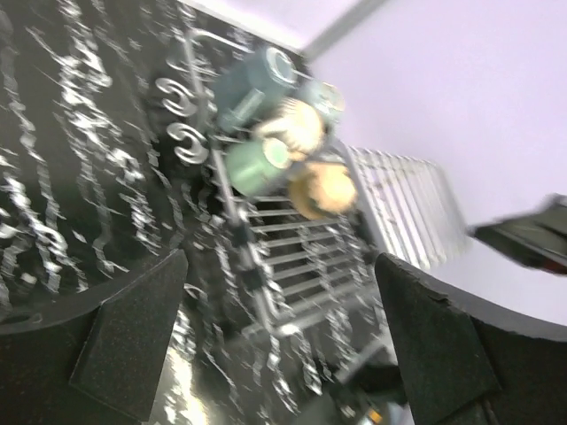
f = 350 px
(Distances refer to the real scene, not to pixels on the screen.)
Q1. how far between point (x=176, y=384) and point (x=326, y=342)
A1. about 10.7 in

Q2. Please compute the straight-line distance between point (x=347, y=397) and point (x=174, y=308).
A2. about 19.5 in

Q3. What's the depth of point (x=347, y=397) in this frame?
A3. about 21.2 in

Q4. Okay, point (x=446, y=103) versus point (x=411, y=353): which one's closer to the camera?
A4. point (x=411, y=353)

